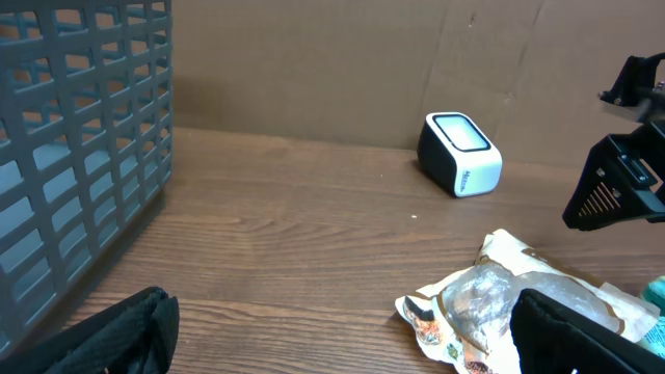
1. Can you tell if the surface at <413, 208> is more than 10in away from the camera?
yes
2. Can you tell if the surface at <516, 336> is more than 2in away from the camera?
yes
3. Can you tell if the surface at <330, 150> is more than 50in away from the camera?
no
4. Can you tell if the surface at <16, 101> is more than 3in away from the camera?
yes
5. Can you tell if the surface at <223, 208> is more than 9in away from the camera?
yes
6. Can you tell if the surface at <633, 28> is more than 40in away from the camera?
no
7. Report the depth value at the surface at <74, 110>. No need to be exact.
8in
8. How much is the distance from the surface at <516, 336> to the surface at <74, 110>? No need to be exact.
10in
